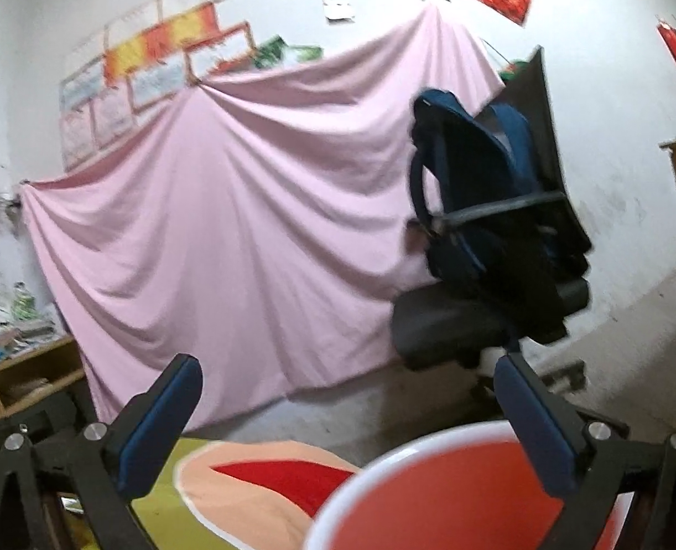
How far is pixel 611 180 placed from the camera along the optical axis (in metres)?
1.103

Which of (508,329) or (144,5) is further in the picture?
(144,5)

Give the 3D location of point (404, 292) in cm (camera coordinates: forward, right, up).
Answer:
(101.9, 20.0, -5.3)

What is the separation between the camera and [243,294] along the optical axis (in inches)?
42.83

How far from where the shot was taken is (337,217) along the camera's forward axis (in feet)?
3.509

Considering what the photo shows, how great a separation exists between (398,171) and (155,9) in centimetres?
131.6

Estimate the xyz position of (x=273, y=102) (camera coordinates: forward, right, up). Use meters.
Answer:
(1.036, -0.222, 0.585)

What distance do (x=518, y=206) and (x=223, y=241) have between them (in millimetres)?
899

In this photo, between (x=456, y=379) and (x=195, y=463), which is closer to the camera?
(x=195, y=463)

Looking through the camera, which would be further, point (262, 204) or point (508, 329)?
point (262, 204)

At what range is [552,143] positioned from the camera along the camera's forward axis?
503 millimetres

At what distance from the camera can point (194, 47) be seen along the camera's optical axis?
1.020 m

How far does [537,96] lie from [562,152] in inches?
30.32

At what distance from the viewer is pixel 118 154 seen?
102.3 cm

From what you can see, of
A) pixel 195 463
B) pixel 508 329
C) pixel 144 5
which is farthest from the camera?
pixel 144 5

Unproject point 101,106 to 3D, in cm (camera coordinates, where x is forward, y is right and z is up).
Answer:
(102.6, -98.9, 68.6)

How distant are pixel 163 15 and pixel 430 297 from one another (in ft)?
5.072

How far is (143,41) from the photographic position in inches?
39.68

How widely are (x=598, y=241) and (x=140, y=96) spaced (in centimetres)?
196.5

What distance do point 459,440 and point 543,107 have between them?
59.5 centimetres

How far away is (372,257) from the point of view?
1066 mm

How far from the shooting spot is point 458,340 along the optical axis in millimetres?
564

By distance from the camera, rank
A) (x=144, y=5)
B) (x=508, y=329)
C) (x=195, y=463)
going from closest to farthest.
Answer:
(x=195, y=463) → (x=508, y=329) → (x=144, y=5)
